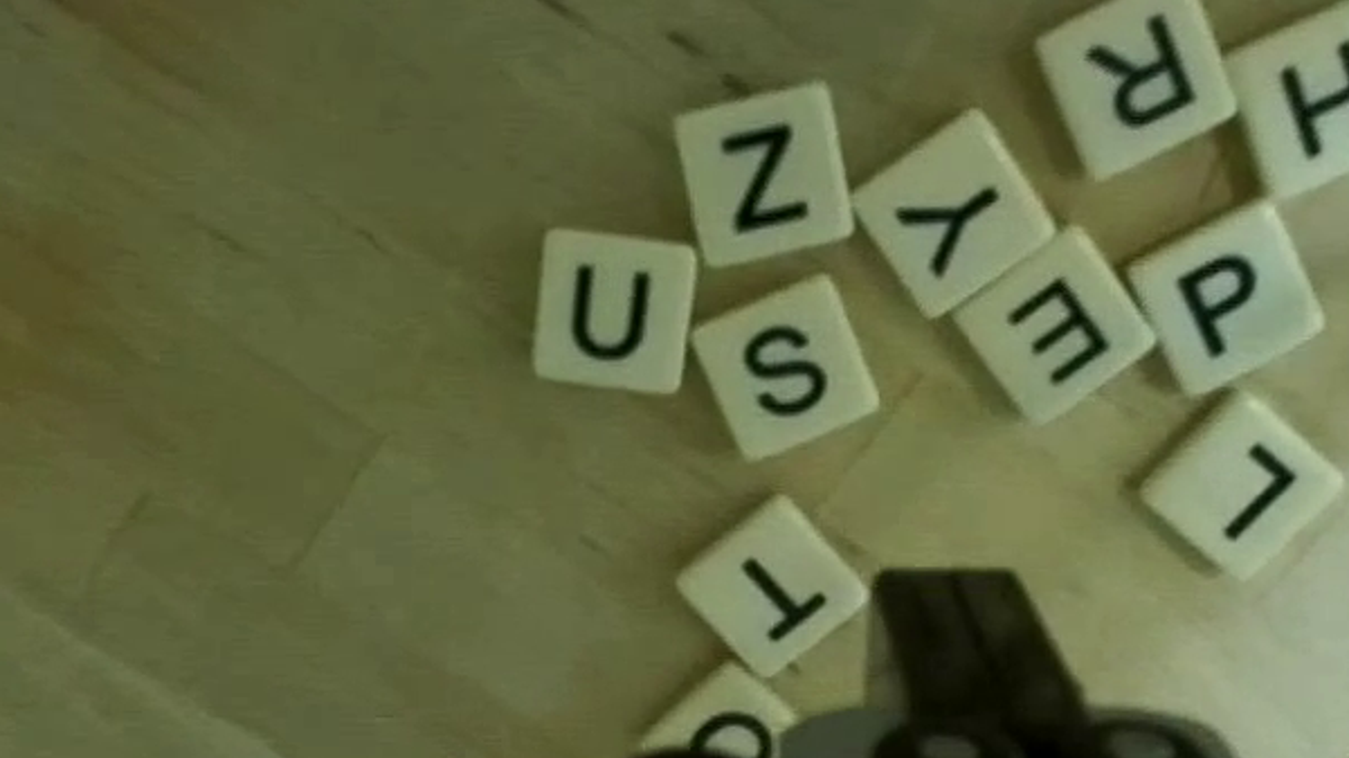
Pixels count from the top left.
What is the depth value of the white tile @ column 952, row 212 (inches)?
7.8 in
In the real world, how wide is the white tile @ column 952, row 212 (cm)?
1.9 cm
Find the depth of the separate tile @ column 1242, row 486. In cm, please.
21.0 cm
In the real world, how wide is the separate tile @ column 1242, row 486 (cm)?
1.9 cm
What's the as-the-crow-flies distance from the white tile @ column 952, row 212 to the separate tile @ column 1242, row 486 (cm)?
5.2 cm
